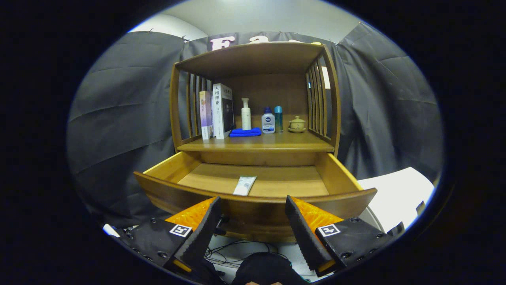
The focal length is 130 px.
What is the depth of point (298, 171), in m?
0.42
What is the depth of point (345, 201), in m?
0.13
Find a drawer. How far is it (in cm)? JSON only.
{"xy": [195, 176], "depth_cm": 42.3}
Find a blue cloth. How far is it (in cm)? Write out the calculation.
Position in the image: (238, 133)
Endpoints: (229, 133), (260, 131)
Span in the image = sqrt((260 - 229)^2 + (133 - 131)^2) = 31 px
Real span ≈ 13.3 cm
Distance = focal length * real span / span in the image = 130 * 13.3 / 31 = 55.8 cm
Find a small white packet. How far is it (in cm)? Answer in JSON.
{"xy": [246, 180], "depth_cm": 37.9}
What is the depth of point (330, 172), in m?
0.29
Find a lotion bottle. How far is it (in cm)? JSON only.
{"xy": [245, 111], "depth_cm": 57.1}
